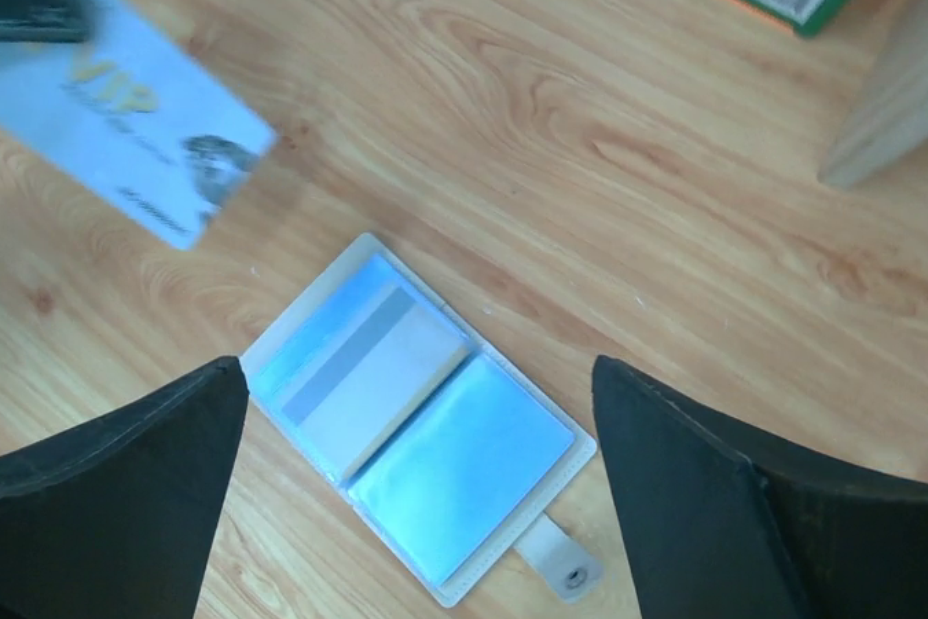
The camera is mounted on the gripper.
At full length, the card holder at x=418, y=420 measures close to 6 inches.
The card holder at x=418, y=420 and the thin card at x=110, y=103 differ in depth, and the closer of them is the thin card.
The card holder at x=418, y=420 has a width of 4 inches.
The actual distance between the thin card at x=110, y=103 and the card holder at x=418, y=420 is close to 7 inches.
